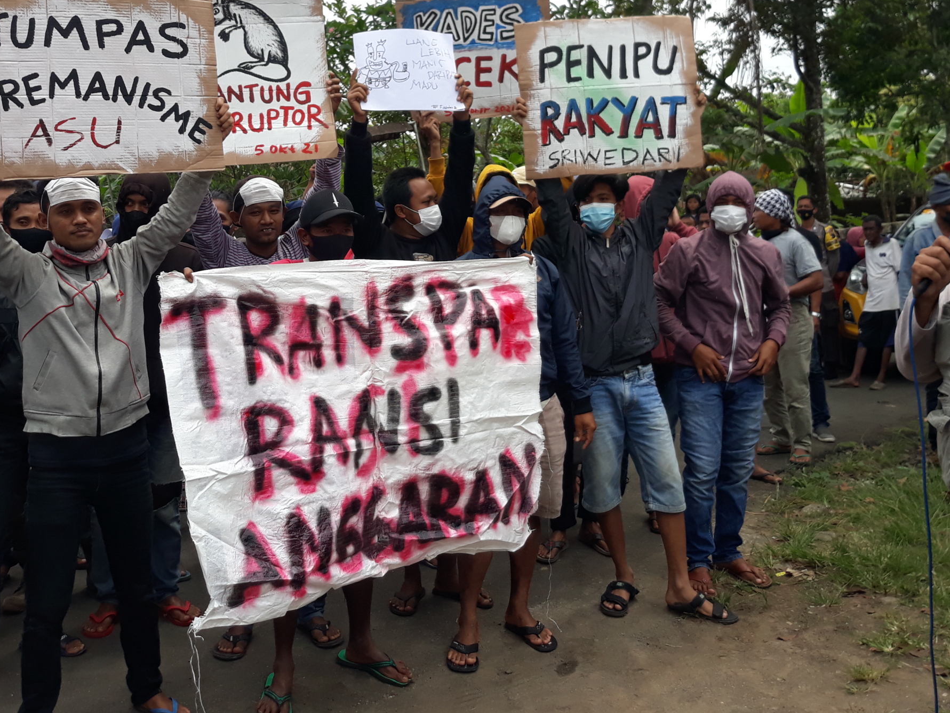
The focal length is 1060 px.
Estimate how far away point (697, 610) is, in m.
3.96
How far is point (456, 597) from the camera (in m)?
4.15
